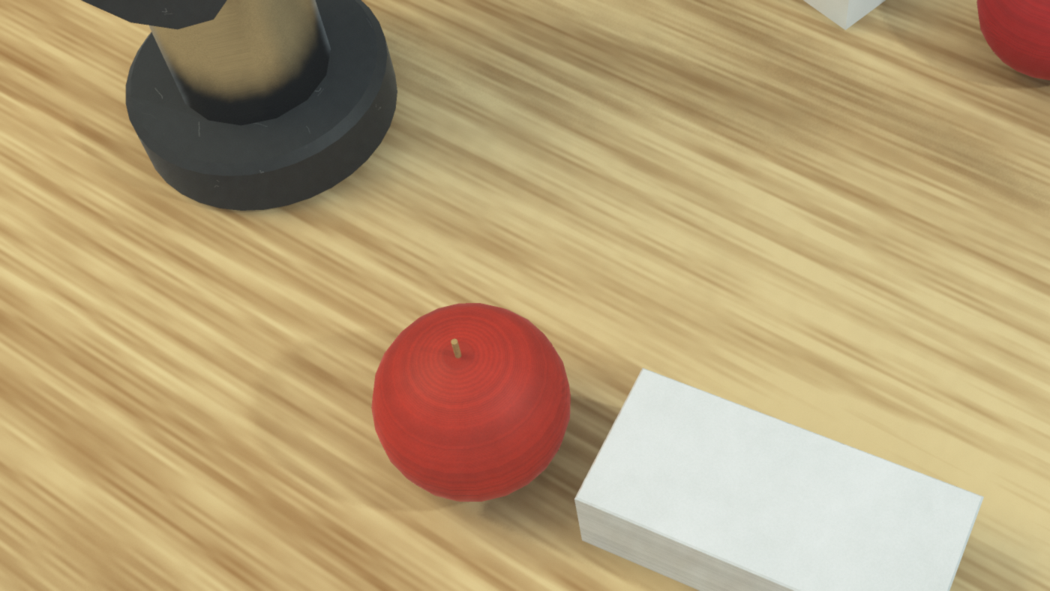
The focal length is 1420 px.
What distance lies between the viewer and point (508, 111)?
697 mm

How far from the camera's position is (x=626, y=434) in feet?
1.80

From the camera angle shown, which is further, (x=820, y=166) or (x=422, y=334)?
(x=820, y=166)

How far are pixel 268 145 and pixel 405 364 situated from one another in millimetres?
164

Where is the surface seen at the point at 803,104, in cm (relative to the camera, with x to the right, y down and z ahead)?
(13.3, -9.1, 68.0)

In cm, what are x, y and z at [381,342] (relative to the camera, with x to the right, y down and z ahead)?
(-6.4, 2.1, 63.2)

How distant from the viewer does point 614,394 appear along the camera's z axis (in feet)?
1.99

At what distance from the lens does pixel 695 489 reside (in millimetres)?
533

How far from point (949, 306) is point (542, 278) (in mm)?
177

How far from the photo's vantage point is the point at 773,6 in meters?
0.72

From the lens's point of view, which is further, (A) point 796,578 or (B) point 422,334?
(B) point 422,334

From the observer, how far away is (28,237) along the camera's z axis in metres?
0.69

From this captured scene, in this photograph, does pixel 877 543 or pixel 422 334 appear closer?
pixel 877 543

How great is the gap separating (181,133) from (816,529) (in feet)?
1.13

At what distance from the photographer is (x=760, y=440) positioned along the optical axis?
54.1 cm

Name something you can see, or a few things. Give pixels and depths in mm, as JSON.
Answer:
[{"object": "box", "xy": [763, 502], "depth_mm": 528}]

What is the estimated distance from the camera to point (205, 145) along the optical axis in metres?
0.66

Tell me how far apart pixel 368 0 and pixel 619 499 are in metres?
0.34
